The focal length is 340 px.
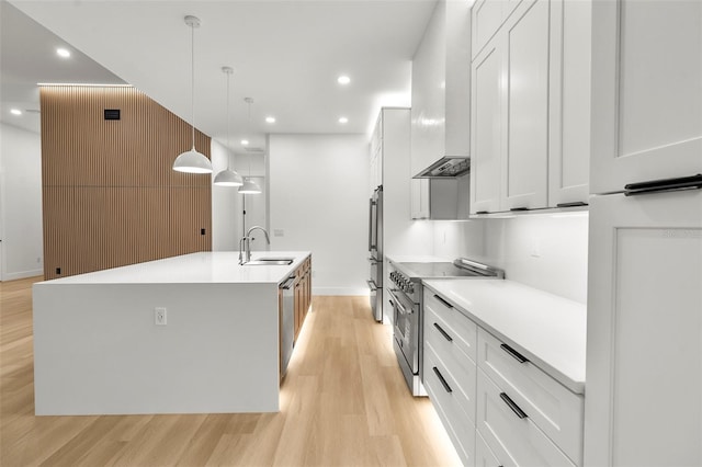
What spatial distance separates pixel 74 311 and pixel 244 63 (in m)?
2.71

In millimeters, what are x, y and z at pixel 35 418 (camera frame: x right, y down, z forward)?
(-2061, 1208, 2246)

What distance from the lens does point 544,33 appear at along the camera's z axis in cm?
148

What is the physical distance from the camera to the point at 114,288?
2277mm

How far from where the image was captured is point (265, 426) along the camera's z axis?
85.2 inches

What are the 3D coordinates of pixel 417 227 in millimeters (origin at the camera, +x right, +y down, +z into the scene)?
(874, -79, 4527)

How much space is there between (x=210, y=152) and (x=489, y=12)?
5603 millimetres

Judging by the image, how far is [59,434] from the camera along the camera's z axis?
208cm

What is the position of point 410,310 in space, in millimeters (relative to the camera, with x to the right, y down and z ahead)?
(441, 571, 2537)

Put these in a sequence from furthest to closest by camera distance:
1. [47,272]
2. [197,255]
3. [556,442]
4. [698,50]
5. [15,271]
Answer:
[15,271] → [47,272] → [197,255] → [556,442] → [698,50]

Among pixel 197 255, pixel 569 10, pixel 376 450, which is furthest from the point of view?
pixel 197 255

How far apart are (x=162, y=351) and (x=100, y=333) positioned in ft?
1.38

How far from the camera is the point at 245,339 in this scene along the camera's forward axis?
2332 millimetres

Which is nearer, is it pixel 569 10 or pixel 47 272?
pixel 569 10

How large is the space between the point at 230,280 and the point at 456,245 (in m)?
2.15

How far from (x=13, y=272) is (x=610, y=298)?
34.1 ft

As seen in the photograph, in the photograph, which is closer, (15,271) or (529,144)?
(529,144)

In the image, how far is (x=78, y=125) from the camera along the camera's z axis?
5.73 metres

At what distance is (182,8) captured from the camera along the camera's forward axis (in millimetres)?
2666

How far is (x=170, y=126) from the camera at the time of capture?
5.91m

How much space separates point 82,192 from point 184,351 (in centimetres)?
514

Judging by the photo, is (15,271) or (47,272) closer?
(47,272)

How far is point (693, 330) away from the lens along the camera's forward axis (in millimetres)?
579
